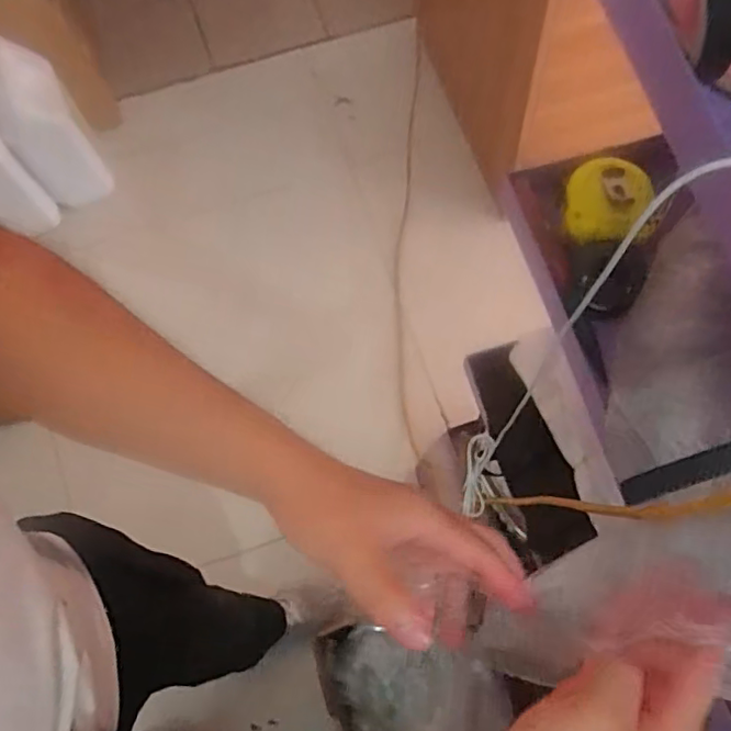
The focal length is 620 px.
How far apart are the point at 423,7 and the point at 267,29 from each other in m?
0.368

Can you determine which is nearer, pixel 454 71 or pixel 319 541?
pixel 319 541

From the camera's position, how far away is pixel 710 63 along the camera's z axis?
0.963ft

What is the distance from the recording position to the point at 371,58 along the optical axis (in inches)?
64.94

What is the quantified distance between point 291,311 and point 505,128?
65.3cm

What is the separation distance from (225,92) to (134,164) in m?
0.279

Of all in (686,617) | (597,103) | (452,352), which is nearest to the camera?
(686,617)

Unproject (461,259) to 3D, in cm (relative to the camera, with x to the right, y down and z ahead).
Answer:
(24.0, -23.5, 156.4)

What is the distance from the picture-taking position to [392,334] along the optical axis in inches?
63.69

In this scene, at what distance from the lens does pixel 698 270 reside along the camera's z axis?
0.392 m

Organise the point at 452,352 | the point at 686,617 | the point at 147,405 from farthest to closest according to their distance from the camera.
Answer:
1. the point at 452,352
2. the point at 147,405
3. the point at 686,617

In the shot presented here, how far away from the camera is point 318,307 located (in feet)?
5.437

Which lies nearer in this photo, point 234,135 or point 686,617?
point 686,617

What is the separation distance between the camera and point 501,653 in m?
0.293

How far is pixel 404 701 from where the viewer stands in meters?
0.819

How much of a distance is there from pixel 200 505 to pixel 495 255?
0.871 meters

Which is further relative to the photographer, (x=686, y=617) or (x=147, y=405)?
(x=147, y=405)

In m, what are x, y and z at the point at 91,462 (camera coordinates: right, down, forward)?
(-0.523, 0.203, 1.237)

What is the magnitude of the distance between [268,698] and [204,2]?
1.553m

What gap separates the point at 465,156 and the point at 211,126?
24.69 inches

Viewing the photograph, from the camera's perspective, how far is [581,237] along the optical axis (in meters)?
0.485

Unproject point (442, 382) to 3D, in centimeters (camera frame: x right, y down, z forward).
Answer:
(20.0, 5.8, 156.2)

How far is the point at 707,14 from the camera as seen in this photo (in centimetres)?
28.4
